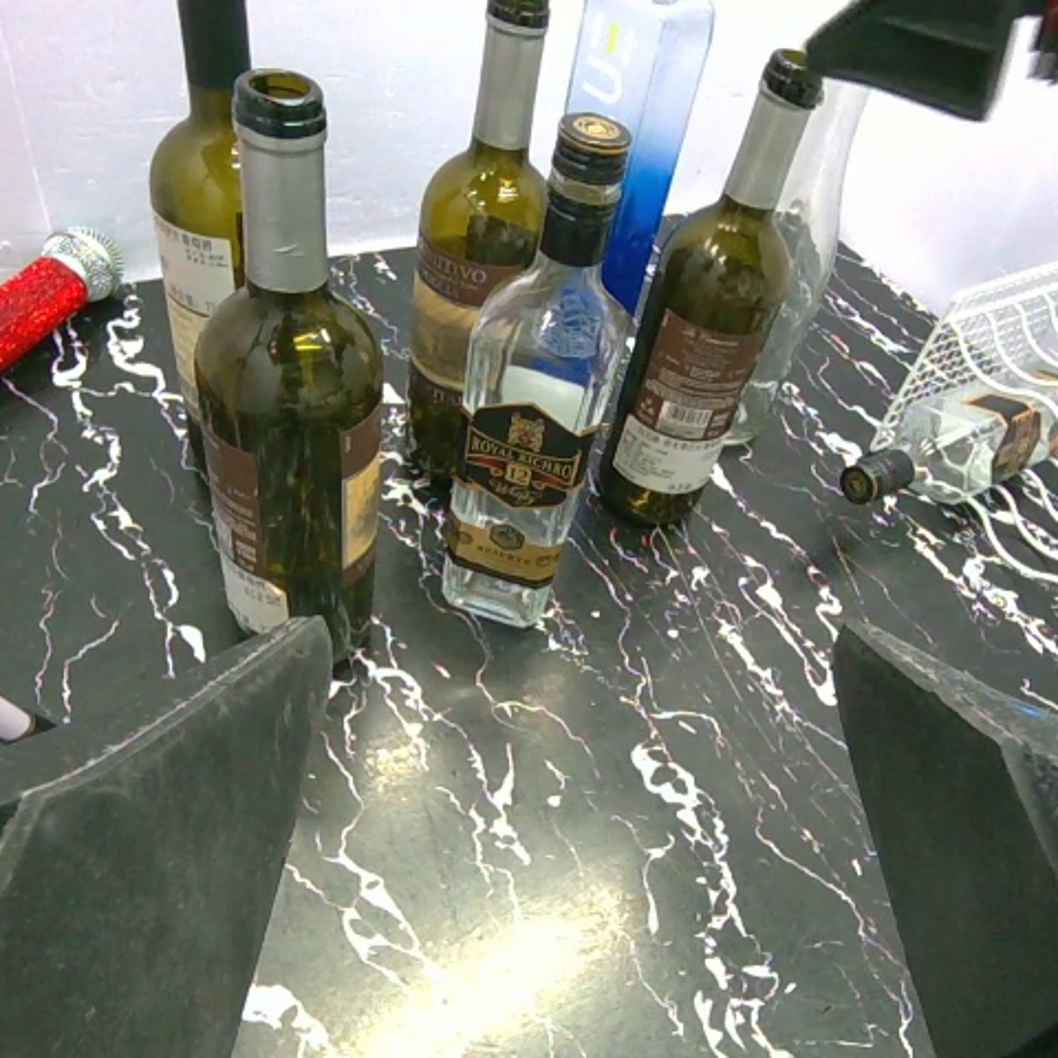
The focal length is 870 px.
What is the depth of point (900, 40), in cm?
31.9
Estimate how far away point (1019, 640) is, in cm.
59.0
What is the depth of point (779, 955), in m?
0.41
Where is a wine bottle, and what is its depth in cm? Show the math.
Position in the image: (724, 270)
Opposite edges: (660, 263), (776, 310)
Apparent size = √((776 - 660)² + (310 - 263)²) = 125 px
Real size ≈ 6.9 cm
Depth = focal length · real size / apparent size = 870 · 6.9 / 125 = 48.0 cm
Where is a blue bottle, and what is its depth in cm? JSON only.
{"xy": [640, 56], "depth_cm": 48.4}
